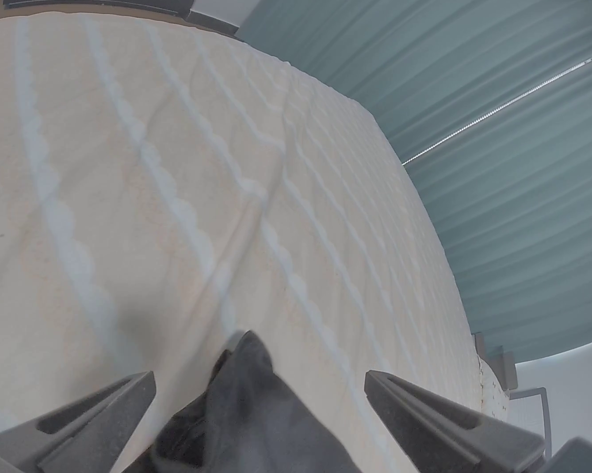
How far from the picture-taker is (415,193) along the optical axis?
0.978 metres

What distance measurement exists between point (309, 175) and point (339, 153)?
0.547ft

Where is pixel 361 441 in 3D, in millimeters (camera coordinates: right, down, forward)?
(80, 214, 186)

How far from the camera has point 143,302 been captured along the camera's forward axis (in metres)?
0.108

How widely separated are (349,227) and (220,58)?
12.56 inches

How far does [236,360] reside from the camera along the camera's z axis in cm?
12.7

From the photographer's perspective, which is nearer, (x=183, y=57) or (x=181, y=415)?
(x=181, y=415)

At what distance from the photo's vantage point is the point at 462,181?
1242mm

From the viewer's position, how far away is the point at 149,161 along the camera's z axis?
0.148 m

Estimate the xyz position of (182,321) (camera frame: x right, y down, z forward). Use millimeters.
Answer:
(-67, 50, 119)

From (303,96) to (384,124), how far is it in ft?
3.843

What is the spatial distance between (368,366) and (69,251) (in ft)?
0.970

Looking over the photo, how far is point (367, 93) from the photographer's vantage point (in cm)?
139.2

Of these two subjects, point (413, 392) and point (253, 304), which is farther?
point (253, 304)

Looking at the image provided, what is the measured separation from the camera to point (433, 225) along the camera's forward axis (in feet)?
4.616

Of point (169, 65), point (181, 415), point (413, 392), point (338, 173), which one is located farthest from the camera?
point (338, 173)

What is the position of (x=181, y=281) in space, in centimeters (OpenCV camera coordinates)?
(-7.1, 2.7, 12.9)

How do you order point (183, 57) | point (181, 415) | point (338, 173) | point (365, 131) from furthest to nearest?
point (365, 131), point (338, 173), point (183, 57), point (181, 415)

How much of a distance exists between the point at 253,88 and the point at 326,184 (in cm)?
18.5

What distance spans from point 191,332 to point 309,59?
2.019m

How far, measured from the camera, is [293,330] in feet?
0.594

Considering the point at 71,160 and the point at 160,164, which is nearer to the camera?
the point at 71,160

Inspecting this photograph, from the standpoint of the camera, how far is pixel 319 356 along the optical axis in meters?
0.190
